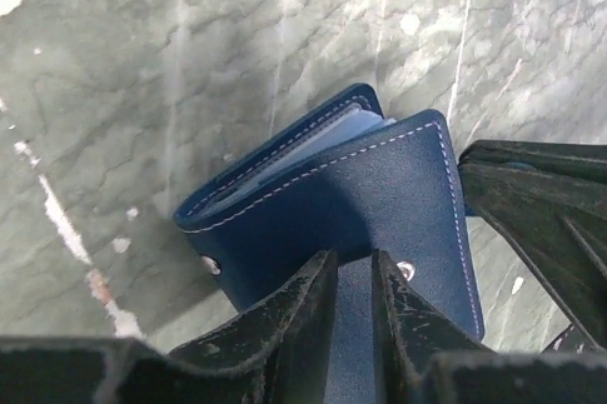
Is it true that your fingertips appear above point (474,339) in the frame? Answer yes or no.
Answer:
Yes
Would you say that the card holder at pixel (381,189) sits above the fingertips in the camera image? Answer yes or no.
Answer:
Yes
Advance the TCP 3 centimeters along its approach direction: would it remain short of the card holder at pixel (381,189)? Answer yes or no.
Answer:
No
